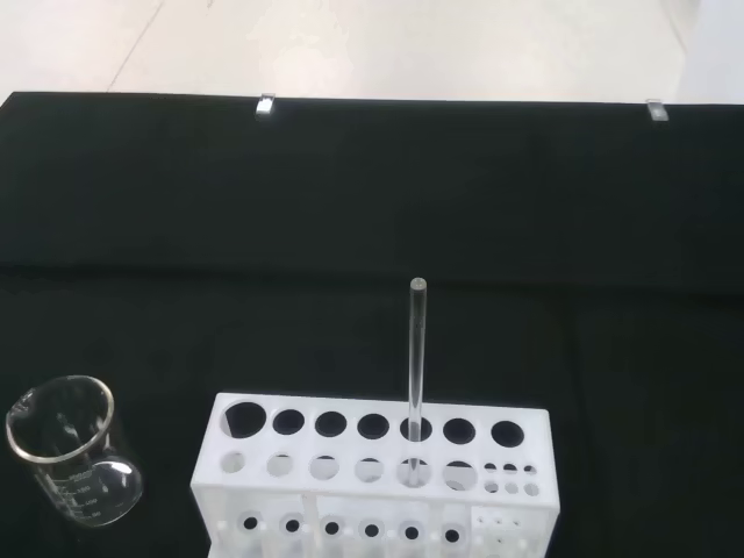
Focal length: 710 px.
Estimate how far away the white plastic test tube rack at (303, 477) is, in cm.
44.1
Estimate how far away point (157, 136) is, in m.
0.880
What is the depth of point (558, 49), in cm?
151.6
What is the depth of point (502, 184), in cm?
80.4
